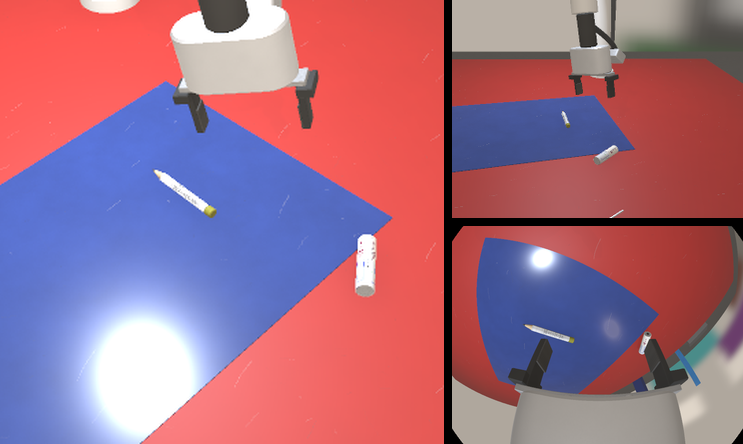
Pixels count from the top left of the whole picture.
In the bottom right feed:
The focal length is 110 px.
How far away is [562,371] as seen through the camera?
0.277 metres

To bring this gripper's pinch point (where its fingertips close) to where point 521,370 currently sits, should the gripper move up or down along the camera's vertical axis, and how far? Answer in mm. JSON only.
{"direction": "down", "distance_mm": 17}

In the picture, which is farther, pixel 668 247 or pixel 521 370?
pixel 668 247

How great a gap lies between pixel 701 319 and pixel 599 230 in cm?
43.0

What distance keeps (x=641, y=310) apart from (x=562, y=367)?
22.9cm

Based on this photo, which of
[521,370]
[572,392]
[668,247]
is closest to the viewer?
[521,370]

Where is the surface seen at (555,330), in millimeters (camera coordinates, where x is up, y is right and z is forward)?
(8, -76, 183)

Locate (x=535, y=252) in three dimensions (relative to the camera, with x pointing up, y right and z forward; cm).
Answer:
(10.5, -8.0, 9.3)

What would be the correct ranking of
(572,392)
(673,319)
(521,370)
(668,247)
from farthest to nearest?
(572,392) > (673,319) > (668,247) > (521,370)

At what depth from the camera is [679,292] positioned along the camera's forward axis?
6.91 inches

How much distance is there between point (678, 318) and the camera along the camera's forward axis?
0.762ft

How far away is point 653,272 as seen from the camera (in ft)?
0.468

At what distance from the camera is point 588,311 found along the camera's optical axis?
0.563 ft

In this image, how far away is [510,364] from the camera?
8.64 inches

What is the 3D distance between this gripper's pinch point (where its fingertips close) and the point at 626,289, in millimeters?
107

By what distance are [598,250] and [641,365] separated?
364mm

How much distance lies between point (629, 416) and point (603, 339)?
0.188 m

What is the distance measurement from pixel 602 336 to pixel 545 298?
128 millimetres

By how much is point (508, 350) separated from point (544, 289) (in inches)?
6.83

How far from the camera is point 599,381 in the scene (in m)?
0.373

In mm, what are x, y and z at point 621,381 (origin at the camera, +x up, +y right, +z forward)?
(-198, 103, 420)

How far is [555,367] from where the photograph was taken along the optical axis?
10.23 inches

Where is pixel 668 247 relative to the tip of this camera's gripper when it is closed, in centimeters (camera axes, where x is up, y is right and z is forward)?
(15.9, 11.9, 0.2)

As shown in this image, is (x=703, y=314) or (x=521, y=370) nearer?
(x=521, y=370)

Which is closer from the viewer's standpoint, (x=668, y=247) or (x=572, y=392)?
(x=668, y=247)

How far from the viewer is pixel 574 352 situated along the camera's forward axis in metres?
0.233

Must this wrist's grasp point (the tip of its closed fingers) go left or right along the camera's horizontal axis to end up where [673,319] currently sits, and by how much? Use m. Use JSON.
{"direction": "right", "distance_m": 0.198}
